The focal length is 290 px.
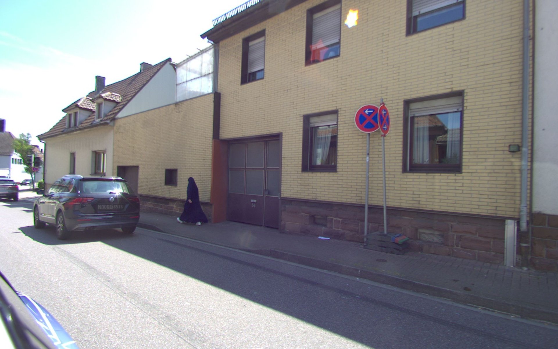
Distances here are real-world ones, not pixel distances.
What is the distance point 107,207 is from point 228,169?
4.18 meters

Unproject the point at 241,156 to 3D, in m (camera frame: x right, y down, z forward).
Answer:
(-1.10, -0.57, 9.79)

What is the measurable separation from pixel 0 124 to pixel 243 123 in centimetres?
2078

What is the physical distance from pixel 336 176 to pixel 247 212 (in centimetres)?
371

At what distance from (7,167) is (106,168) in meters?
72.9

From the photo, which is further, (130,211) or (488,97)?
(130,211)

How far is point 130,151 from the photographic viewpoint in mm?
13915

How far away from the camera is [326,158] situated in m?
7.82

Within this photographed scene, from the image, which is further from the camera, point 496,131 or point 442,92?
point 442,92

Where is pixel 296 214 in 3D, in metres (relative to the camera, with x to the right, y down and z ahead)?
(0.57, 1.06, 7.69)

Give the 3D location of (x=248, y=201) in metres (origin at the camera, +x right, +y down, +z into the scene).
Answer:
(-0.84, 0.87, 9.40)

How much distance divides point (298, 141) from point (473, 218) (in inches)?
163

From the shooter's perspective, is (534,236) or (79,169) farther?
(79,169)

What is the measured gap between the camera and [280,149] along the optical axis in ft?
28.2

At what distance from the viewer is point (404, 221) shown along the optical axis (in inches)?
230

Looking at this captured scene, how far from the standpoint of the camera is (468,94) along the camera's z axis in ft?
16.9

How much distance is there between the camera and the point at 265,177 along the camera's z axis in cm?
899

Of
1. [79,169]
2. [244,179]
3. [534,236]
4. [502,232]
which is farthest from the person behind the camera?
[79,169]

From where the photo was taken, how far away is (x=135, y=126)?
1361cm

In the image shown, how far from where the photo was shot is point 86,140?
17.8m

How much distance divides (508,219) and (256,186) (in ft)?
20.7

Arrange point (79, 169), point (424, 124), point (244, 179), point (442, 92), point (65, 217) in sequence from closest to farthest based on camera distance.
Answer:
point (442, 92), point (424, 124), point (65, 217), point (244, 179), point (79, 169)

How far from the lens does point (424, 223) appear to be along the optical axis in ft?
18.4
